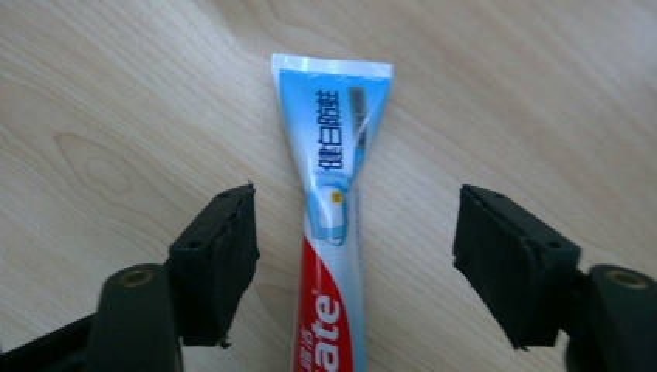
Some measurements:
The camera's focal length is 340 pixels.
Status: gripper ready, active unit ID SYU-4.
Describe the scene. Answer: A partly squeezed toothpaste tube lies on a light wood-grain surface. The two black fingers of a gripper are open on either side of it.
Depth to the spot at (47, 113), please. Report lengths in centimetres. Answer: 16.7 cm
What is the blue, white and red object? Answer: It is a tube of Colgate toothpaste.
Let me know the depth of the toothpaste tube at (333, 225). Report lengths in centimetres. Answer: 13.7 cm
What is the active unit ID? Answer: The active unit ID is SYU-4.
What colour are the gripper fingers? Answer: Black
